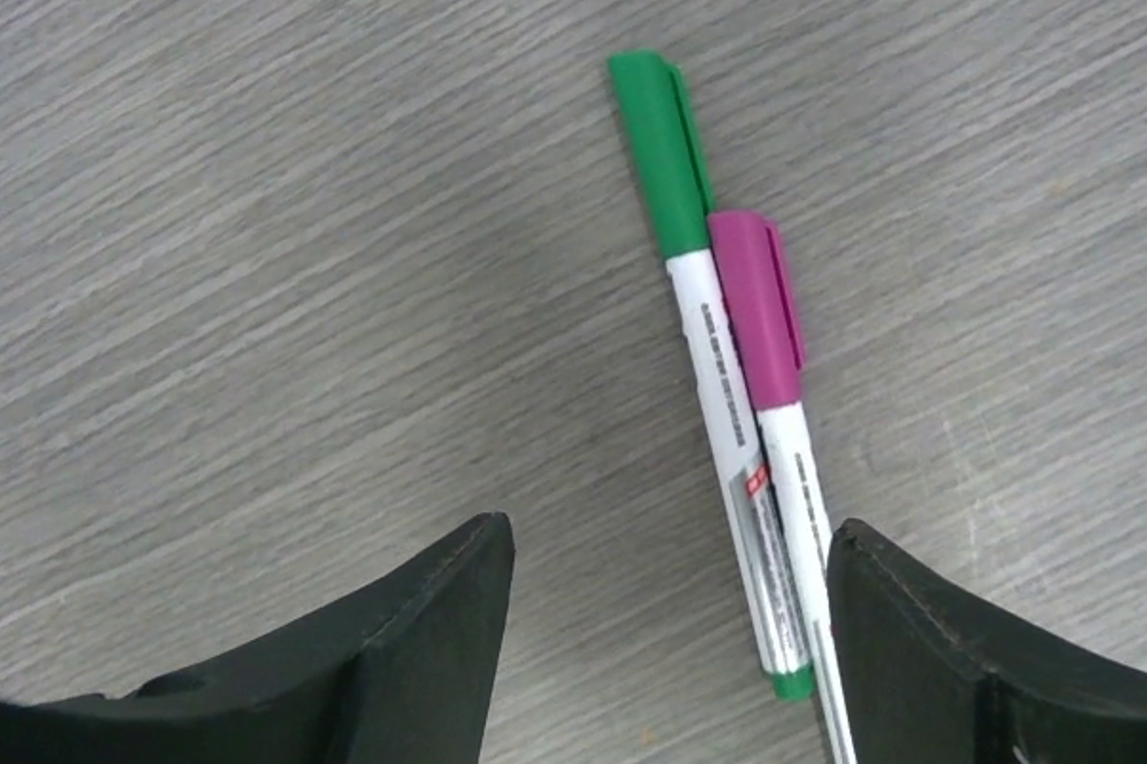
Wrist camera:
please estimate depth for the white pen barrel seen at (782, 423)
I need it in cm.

17 centimeters

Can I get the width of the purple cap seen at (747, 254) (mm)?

14 millimeters

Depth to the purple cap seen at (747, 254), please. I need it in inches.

7 inches

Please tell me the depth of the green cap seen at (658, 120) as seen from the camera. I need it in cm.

17 centimeters

